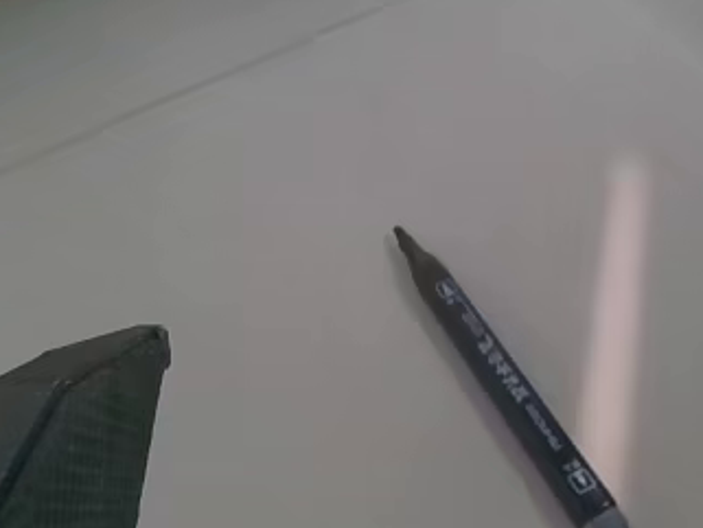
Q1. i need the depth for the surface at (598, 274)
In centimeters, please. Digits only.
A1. 24.6

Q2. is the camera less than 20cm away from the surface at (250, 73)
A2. no

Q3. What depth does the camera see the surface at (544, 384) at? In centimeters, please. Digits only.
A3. 22.4

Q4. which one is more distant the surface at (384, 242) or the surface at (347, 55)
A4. surface at (347, 55)

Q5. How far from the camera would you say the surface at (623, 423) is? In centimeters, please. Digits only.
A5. 21.5

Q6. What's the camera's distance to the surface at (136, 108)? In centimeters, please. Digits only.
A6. 30.6

